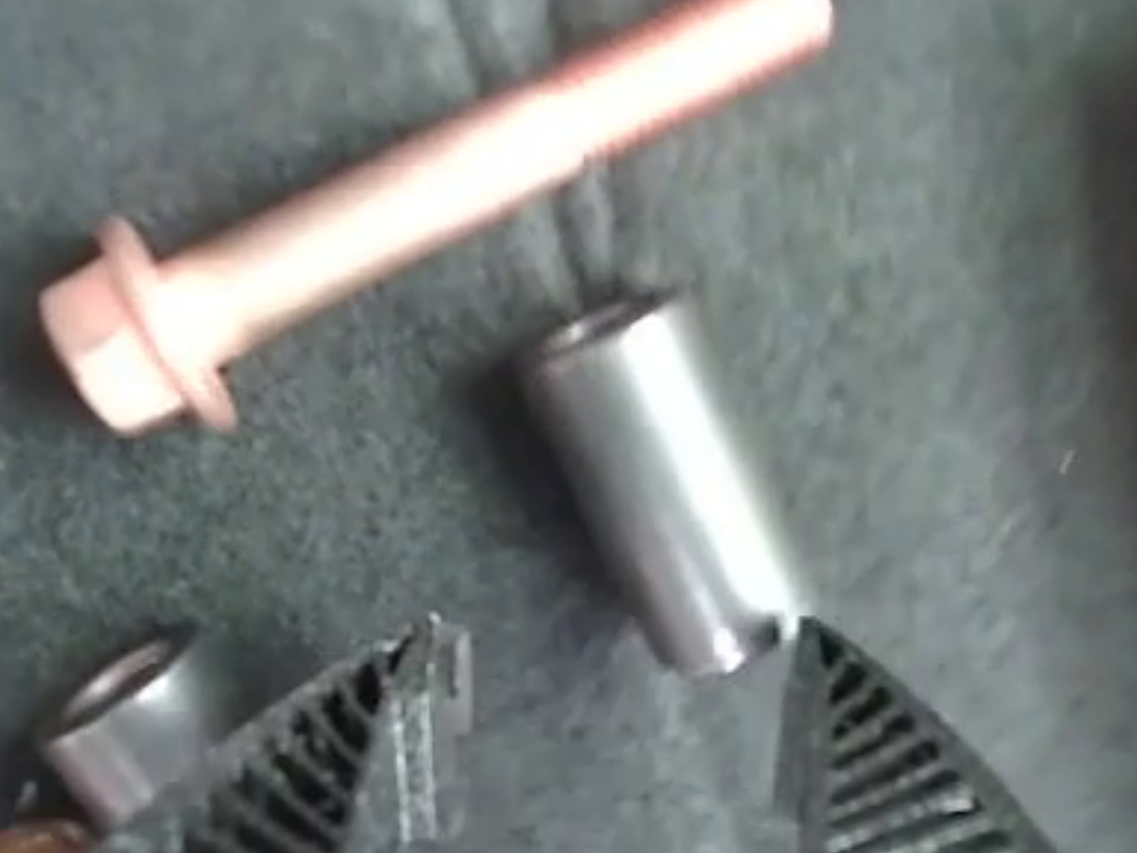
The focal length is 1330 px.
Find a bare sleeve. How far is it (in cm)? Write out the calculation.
Location: (661, 478)
Edge pixels: (592, 316), (754, 652)
Span in pixels = sqrt((754 - 592)^2 + (652 - 316)^2) = 373 px
Actual span: about 3.5 cm
Distance from the camera = focal length * actual span / span in pixels = 1330 * 3.5 / 373 = 12.5 cm
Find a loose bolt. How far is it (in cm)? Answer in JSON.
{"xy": [433, 193], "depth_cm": 11.4}
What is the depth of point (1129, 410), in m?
0.14
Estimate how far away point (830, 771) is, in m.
0.10
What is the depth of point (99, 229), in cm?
11.3
